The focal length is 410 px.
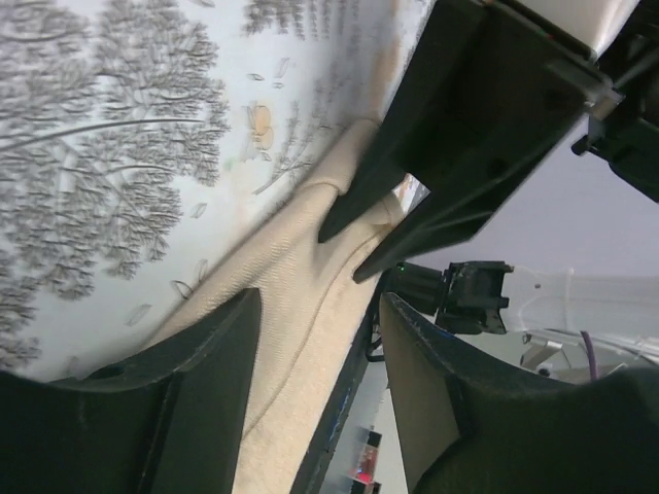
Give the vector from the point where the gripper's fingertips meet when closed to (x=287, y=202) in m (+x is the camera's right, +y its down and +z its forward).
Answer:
(-0.012, -0.038, 0.017)

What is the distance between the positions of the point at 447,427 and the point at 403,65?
12.42 inches

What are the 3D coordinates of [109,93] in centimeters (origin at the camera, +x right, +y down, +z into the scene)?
(-4.2, -3.1, 7.9)

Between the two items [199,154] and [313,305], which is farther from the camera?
[313,305]

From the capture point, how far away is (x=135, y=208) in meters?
0.092

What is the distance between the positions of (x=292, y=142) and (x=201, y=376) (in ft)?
0.352

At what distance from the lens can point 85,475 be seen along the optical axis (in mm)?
48

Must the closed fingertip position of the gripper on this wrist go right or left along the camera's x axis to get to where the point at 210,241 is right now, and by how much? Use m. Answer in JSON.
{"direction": "left", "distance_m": 0.033}

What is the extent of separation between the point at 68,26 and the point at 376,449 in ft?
3.259

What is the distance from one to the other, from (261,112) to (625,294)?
42.6 centimetres

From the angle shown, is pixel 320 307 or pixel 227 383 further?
pixel 320 307

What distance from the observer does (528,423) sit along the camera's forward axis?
0.155 feet

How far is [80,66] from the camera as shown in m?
0.072

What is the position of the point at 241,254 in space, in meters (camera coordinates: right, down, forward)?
(-0.027, 0.001, 0.139)

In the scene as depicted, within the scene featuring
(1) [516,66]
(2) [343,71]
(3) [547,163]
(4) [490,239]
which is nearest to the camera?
(1) [516,66]

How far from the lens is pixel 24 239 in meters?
0.069

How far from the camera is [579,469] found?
0.131 ft

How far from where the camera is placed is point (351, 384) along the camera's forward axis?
44.4 cm

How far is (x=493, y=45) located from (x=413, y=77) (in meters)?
0.034

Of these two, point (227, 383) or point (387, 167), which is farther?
point (387, 167)

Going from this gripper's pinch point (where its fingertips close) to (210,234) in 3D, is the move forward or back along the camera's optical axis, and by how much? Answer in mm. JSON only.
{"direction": "back", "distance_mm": 26}

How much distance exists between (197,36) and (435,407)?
0.099 meters

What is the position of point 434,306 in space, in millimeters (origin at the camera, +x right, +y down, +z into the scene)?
(141, 69, 504)

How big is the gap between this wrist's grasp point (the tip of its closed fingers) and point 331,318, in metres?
0.101

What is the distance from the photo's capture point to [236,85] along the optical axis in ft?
0.385

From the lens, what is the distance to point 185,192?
0.107 m

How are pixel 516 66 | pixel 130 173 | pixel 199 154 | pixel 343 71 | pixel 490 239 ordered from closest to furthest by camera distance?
pixel 130 173 < pixel 199 154 < pixel 516 66 < pixel 343 71 < pixel 490 239
